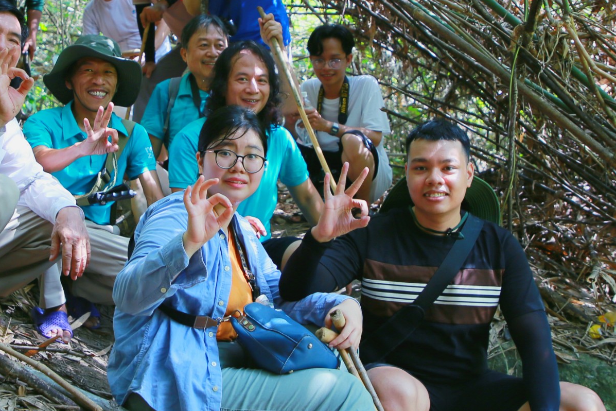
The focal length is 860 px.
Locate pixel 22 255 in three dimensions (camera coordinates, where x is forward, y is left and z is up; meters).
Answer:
(3.18, 1.08, -0.19)

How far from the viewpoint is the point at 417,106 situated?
17.6 ft

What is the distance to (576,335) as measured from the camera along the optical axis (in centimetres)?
387

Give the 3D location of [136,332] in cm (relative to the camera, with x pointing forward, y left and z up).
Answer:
(243, 49, -36)

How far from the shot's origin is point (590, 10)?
3.99 metres

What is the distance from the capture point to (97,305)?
143 inches

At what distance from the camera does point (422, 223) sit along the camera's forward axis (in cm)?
290

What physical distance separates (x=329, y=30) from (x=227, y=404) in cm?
258

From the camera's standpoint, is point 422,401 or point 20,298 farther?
point 20,298

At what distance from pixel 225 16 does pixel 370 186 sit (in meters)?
1.15

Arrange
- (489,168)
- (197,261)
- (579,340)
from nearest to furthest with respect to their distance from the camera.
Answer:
(197,261), (579,340), (489,168)

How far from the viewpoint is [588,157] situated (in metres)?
3.84

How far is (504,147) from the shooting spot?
177 inches

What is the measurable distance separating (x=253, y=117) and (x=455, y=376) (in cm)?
107

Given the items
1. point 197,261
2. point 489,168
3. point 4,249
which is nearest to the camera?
point 197,261

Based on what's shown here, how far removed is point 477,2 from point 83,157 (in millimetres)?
1806

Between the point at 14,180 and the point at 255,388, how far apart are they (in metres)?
1.43

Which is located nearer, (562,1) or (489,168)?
(562,1)

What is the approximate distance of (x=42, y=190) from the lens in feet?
10.6

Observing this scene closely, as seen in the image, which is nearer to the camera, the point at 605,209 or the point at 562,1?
the point at 562,1

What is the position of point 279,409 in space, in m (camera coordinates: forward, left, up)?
(2.39, 0.08, -0.55)

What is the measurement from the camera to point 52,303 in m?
3.28

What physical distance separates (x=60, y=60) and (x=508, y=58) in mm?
1893
